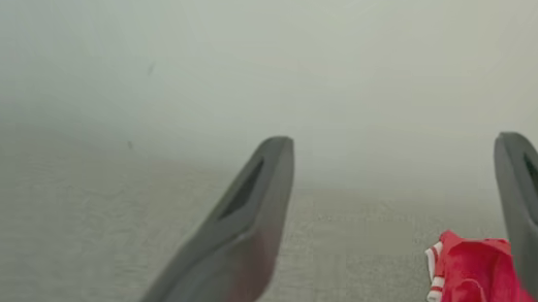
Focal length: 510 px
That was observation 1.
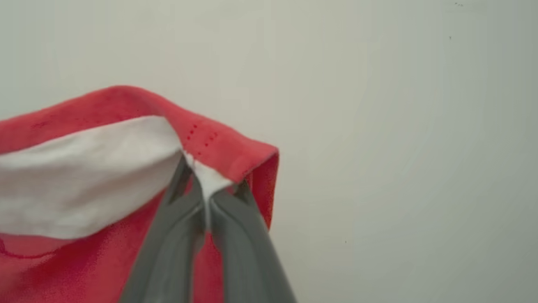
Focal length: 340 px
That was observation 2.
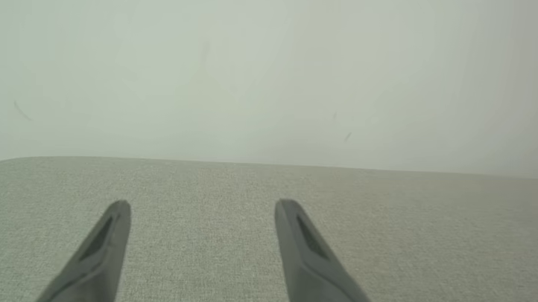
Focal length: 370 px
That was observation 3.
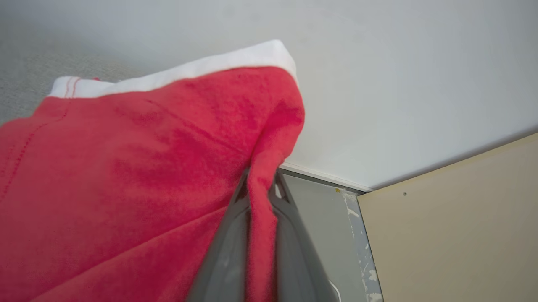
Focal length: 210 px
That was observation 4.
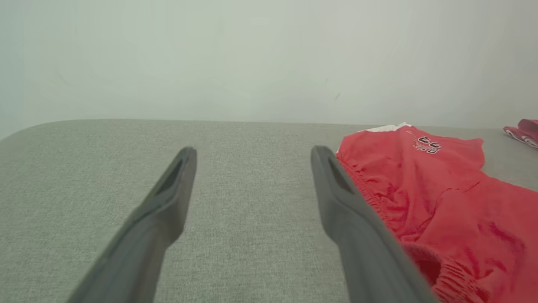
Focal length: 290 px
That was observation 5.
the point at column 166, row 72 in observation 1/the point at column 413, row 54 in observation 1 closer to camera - The point at column 413, row 54 in observation 1
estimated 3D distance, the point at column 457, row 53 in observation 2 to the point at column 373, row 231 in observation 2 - 20.8 centimeters
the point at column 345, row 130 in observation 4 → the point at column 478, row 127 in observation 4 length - 36.0 centimeters
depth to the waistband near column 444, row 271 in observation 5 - 18.1 centimeters
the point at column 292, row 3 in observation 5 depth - 55.7 centimeters
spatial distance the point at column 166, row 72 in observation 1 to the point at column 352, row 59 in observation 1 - 17.4 centimeters
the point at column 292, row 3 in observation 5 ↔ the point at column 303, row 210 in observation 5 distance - 43.8 centimeters
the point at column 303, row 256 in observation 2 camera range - 41.5 centimeters
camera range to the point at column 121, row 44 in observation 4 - 31.6 centimeters
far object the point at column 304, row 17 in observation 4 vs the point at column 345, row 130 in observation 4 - The point at column 345, row 130 in observation 4
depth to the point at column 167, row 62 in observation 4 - 34.4 centimeters
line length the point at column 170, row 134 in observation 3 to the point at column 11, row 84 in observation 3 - 28.3 centimeters
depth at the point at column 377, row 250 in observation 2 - 41.2 centimeters
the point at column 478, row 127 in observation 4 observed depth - 51.8 centimeters
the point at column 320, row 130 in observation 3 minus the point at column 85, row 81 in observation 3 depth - 10.8 centimeters
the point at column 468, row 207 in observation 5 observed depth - 26.8 centimeters
